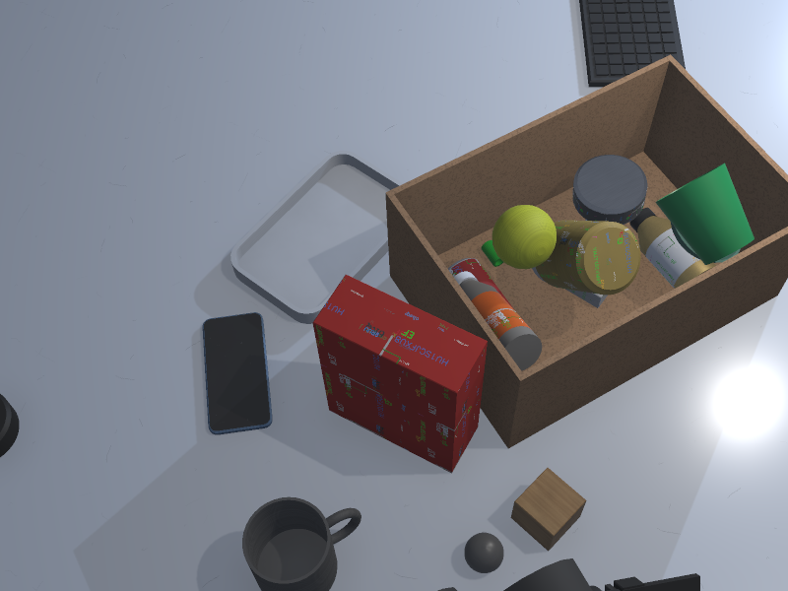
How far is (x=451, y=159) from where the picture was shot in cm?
135.7

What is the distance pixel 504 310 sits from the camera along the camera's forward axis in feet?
3.60

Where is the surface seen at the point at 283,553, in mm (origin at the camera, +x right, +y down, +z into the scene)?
(-116, 269, 1096)

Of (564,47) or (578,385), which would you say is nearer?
(578,385)

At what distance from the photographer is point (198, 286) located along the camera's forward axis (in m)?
1.27

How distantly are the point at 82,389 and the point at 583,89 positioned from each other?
75.3cm

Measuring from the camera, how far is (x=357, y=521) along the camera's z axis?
1.06 meters

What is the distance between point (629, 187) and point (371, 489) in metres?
0.46

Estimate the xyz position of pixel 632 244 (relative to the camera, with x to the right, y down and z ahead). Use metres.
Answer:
(0.253, -0.054, 1.110)

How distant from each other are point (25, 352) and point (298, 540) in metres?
0.40

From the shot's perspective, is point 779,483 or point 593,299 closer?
point 779,483

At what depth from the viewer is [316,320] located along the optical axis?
1006 millimetres

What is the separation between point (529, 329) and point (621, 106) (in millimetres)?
326

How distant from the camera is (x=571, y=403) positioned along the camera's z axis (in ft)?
3.76

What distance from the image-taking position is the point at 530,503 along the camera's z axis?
106.6 centimetres

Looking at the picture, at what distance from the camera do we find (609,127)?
1256 mm

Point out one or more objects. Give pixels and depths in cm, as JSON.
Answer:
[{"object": "cup", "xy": [708, 215], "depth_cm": 110.1}, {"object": "bottle", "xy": [502, 320], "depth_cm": 108.4}]

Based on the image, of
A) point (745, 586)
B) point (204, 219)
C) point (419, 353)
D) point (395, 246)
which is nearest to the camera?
point (419, 353)
